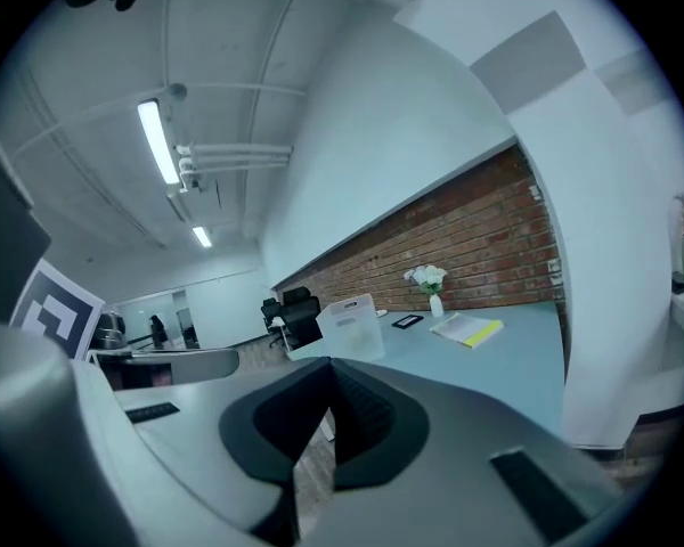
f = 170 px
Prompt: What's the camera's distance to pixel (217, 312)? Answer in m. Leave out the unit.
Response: 3.863

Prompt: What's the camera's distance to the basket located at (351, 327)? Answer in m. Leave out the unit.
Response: 0.656

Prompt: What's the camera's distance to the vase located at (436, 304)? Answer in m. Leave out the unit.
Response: 0.872

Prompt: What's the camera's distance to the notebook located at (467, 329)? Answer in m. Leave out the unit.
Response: 0.581

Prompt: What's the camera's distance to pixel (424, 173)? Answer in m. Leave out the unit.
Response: 0.710

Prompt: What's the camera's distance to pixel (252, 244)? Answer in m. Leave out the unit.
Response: 4.687

